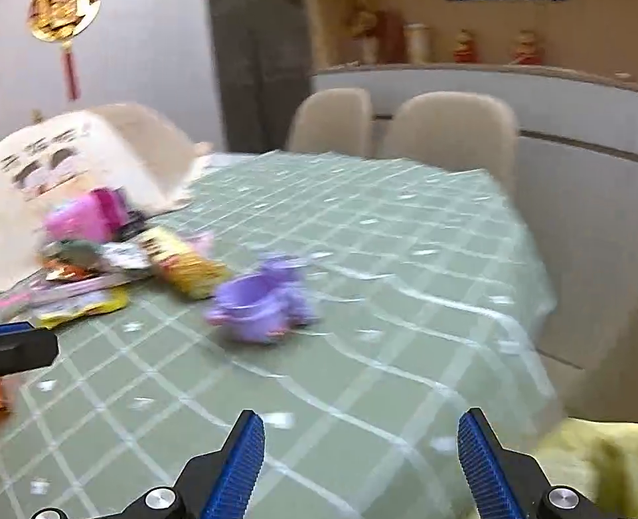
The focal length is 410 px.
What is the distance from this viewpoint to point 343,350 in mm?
286

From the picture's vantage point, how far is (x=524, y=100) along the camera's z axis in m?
1.04

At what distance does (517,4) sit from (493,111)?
2.182 ft

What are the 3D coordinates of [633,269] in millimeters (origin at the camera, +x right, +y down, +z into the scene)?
(898, -3, 935)

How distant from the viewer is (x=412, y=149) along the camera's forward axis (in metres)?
1.06

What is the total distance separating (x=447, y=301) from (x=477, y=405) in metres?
0.10

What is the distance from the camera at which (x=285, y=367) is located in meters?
0.28

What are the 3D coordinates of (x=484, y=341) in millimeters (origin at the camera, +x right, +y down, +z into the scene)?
(118, 57, 273)

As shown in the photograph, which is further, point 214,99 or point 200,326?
point 214,99

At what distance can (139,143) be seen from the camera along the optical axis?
2.837 feet

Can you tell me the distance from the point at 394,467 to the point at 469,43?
154.1cm

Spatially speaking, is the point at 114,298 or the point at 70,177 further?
the point at 70,177

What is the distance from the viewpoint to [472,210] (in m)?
0.50

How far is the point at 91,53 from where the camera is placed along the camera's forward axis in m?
1.70

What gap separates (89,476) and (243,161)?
811mm

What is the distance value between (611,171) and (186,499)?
121.1 centimetres

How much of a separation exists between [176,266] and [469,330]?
270mm

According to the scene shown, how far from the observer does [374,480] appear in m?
0.19

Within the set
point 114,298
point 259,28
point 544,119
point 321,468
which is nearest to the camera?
point 321,468

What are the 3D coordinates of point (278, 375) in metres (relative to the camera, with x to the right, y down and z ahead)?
(-0.028, 0.077, 0.270)

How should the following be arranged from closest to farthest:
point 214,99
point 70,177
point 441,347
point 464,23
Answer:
point 441,347 < point 70,177 < point 464,23 < point 214,99

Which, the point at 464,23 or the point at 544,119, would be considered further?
the point at 464,23

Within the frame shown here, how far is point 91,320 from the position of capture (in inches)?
14.65
